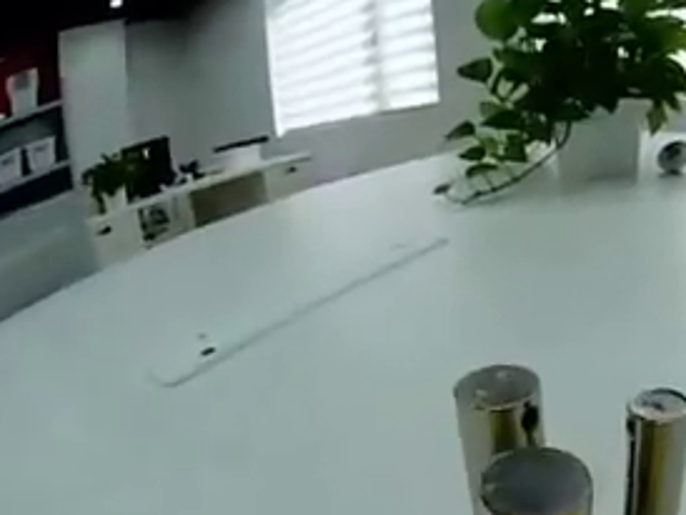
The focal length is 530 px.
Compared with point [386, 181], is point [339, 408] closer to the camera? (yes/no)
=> Yes.
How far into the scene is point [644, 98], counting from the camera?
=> 0.656 meters.
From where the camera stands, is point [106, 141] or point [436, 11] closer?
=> Point [436, 11].
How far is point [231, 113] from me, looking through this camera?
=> 4.685 meters.
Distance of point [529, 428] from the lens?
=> 0.102 meters.
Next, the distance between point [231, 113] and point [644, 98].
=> 4.427 meters.
